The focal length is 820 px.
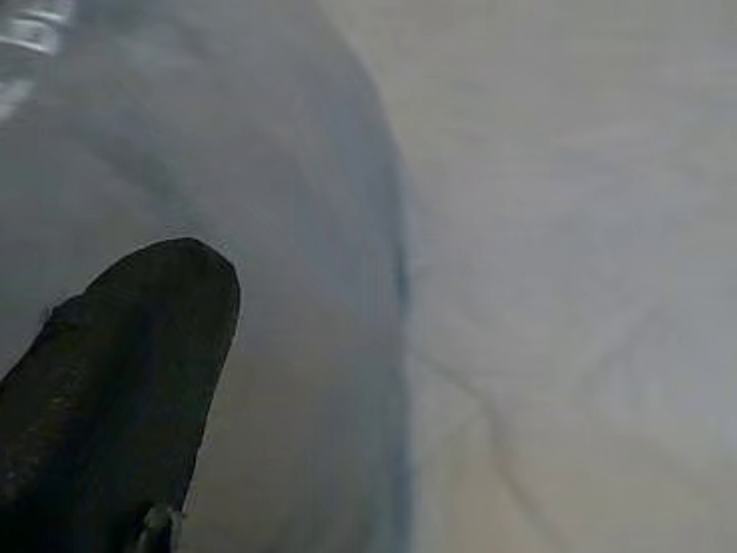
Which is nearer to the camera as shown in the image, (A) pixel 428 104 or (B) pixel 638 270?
(B) pixel 638 270

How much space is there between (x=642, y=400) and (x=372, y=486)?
157 mm

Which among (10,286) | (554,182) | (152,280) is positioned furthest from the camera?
(554,182)

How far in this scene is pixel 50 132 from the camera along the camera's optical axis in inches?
9.16

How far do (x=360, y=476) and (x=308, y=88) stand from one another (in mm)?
171

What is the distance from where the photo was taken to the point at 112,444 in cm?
7.0

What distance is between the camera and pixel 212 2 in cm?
32.9

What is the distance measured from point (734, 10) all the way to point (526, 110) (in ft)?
0.800

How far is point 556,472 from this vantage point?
1.134 ft

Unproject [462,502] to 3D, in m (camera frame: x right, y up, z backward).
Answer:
(0.040, -0.094, -0.344)

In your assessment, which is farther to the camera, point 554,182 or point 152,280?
point 554,182

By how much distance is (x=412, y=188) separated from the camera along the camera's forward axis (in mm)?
548

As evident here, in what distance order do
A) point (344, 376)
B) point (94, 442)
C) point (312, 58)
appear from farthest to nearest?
point (312, 58), point (344, 376), point (94, 442)

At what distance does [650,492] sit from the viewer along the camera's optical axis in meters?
0.329

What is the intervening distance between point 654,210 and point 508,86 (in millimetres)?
212

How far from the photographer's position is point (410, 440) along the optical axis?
376 mm

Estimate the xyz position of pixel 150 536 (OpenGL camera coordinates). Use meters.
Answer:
(-0.020, -0.024, -0.078)

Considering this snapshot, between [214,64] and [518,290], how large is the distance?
21.6 centimetres

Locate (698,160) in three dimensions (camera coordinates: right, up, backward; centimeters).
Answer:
(21.3, 7.5, -50.9)

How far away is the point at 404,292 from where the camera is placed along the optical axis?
1.516 feet

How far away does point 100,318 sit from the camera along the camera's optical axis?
3.14 inches

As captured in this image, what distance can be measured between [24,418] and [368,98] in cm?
38.0
